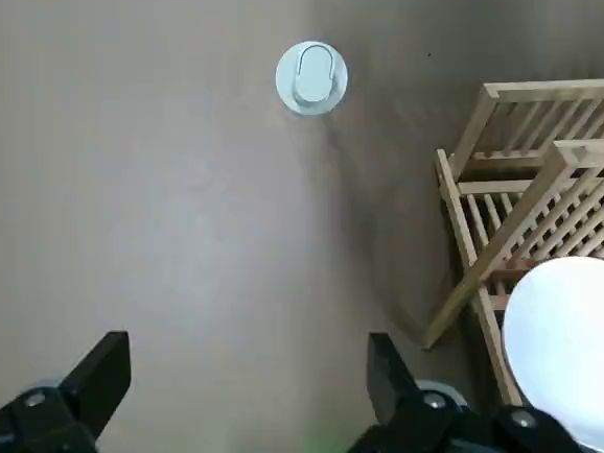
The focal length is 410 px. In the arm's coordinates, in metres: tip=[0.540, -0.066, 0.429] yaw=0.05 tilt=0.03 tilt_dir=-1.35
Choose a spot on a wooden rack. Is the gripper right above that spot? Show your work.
Wooden rack: at (536, 210)
Going straight down, the gripper lands at: (270, 196)
Offset right in the image ~ 0.224 m
Offset up in the image ~ 0.020 m (as if seen from straight overhead; perspective puts the point's pixel below the landing spot)
Image right, in the arm's axes = (cos(yaw), sin(yaw)) = (cos(0.05), sin(0.05)) = (0.999, 0.050)
Image up, in the arm's axes = (-sin(yaw), cos(yaw)) = (-0.050, 0.999)
Move = offset right * image right + offset up * image up = 0.224 * (0.999, 0.050) + 0.020 * (-0.050, 0.999) = (0.223, 0.031) m
Goal = tip + move = (0.540, -0.066) + (0.223, 0.031) = (0.763, -0.035) m
Length of the move = sqrt(0.223**2 + 0.031**2) = 0.225 m
Lined up (within 0.02 m)? 0.225 >= 0.02, so no
